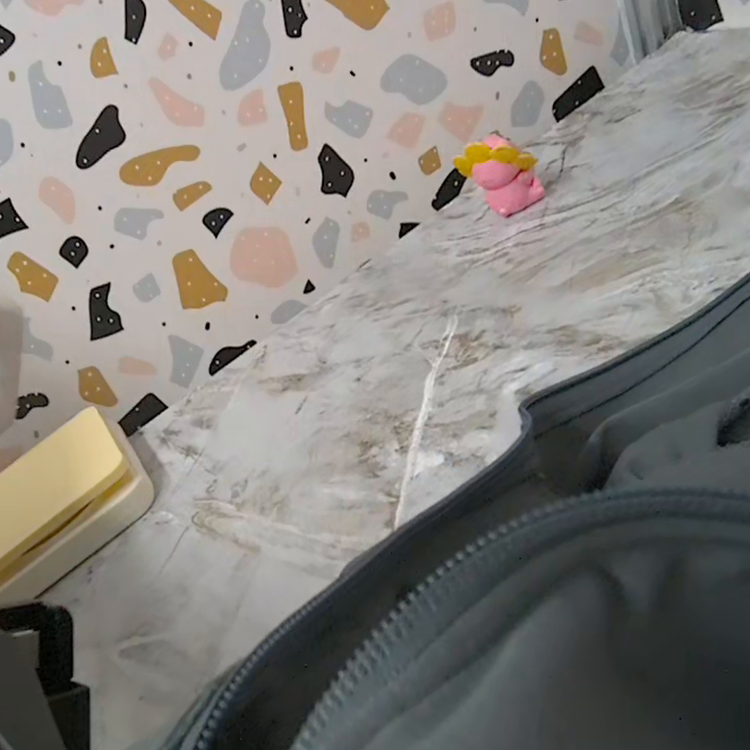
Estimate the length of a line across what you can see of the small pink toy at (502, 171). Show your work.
Physical size ≈ 5.9 cm
Endpoints: (477, 142), (532, 205)
Size in the image = √((532 − 477)² + (205 − 142)²) = 84 px
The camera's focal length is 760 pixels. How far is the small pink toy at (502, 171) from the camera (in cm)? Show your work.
Distance = focal length × physical size ÷ size in the image = 760 × 5.9 ÷ 84 = 53.4 cm
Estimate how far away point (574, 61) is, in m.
0.71
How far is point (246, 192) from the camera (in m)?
0.65
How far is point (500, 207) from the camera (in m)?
0.56
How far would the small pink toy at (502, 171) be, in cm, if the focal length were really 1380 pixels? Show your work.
Distance = focal length × physical size ÷ size in the image = 1380 × 5.9 ÷ 84 = 96.9 cm
